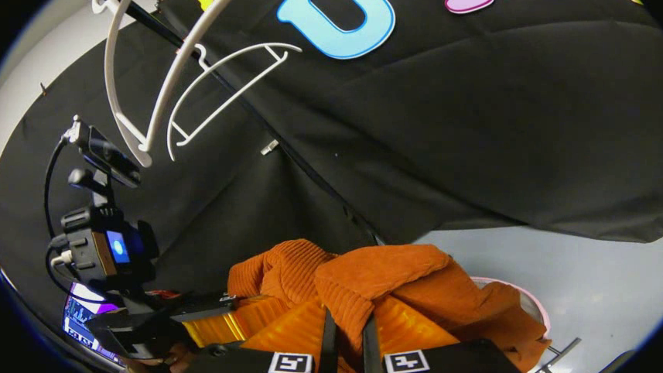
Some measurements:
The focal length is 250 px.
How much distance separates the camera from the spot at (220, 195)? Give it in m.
Seen from the camera, the spot at (220, 195) lies at a depth of 0.923 meters.

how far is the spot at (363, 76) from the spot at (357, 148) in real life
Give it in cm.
The Euclidean distance from the spot at (357, 148) to the spot at (363, 76) measures 32.2 centimeters.

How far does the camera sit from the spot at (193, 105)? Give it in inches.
The distance between the lens and the spot at (193, 105) is 31.6 inches.

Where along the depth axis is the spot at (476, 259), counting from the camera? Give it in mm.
From the viewpoint of this photo, the spot at (476, 259) is 928 millimeters away.

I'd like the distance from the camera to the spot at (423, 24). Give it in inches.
Looking through the camera, the spot at (423, 24) is about 15.0 inches away.

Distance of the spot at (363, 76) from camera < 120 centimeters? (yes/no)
yes

